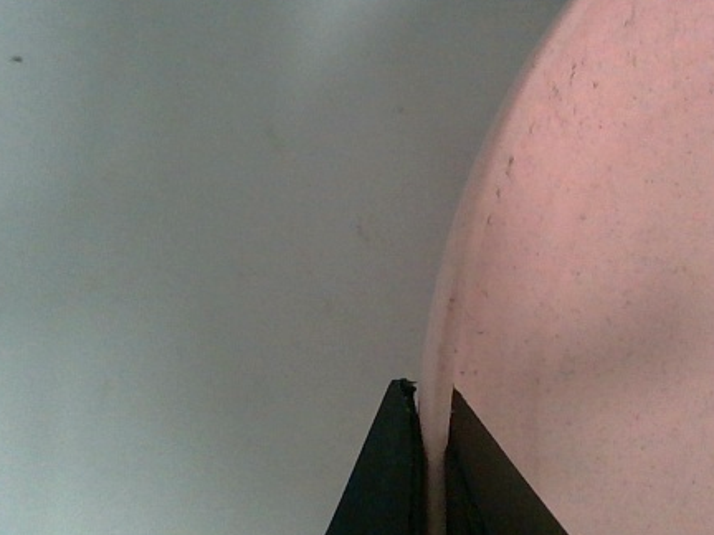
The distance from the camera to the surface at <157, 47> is 6.1 inches.
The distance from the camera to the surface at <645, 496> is 5.4 inches.
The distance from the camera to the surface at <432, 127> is 6.6 inches.
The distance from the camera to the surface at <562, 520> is 5.0 inches.
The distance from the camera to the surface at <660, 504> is 5.4 inches.
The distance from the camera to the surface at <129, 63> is 6.0 inches.
